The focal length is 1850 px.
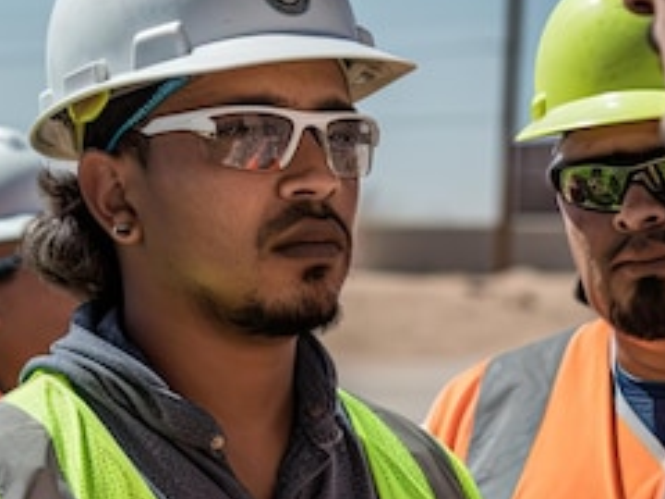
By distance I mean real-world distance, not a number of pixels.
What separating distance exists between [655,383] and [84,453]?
65.1 inches

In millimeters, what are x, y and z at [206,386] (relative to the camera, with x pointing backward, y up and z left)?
(-3014, -224, 206)

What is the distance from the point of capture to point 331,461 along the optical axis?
3.00m

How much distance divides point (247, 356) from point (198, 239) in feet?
0.69

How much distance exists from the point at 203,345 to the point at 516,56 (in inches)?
1301

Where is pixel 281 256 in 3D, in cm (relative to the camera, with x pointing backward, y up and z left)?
(-304, -1, 8)

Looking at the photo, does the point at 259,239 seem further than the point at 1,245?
No

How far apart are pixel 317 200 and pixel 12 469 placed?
2.54ft

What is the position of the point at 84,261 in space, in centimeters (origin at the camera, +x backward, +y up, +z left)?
(-325, -2, 44)

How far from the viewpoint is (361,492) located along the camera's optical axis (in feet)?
9.93

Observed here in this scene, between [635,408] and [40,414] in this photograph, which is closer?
[40,414]

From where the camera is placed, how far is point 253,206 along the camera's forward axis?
9.99 ft

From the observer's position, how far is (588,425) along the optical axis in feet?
12.8

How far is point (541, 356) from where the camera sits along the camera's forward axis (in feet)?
13.8

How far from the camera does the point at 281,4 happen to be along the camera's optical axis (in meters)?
3.12

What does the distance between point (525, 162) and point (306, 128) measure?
3585 centimetres

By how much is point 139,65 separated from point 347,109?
36 cm

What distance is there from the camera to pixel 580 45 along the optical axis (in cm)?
426

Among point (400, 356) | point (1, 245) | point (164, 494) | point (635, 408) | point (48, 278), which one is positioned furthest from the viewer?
point (400, 356)

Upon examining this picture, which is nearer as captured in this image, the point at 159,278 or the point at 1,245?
the point at 159,278

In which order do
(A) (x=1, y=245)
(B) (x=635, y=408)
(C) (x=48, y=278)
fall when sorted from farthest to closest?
(A) (x=1, y=245) → (B) (x=635, y=408) → (C) (x=48, y=278)

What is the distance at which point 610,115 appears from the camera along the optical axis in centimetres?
409

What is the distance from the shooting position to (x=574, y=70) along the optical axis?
4263 mm
